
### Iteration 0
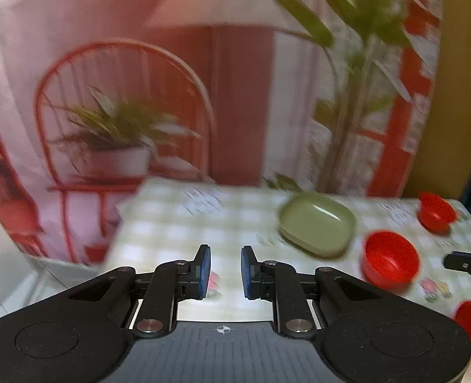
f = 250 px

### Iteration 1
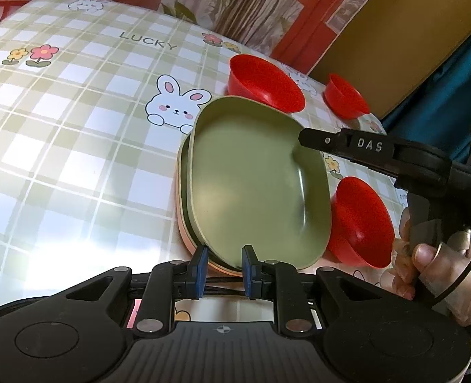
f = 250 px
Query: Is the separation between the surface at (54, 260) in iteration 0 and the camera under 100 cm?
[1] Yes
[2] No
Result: 1
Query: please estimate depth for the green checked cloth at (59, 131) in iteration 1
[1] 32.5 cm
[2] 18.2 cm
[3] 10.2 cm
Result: 2
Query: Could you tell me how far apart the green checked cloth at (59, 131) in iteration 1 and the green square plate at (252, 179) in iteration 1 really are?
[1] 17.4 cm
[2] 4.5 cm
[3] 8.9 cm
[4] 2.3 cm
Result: 1
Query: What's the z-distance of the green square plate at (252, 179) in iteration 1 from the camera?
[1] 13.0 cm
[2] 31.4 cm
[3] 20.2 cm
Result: 3
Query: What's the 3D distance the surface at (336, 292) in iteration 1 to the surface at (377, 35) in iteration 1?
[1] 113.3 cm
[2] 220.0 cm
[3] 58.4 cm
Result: 3
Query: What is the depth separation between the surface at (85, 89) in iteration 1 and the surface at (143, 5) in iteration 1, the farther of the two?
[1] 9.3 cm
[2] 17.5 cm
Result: 2
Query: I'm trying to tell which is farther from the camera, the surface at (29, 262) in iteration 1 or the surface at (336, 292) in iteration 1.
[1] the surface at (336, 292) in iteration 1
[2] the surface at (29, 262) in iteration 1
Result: 2
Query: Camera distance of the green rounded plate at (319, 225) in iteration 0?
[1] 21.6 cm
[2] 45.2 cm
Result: 2
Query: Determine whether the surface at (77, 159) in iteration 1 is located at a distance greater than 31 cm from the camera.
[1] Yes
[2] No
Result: 2
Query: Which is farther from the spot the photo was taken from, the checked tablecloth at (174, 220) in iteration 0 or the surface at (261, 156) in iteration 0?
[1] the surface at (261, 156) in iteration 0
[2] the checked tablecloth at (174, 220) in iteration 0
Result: 1
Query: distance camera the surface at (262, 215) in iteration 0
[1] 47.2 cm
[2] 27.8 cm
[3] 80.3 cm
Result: 1
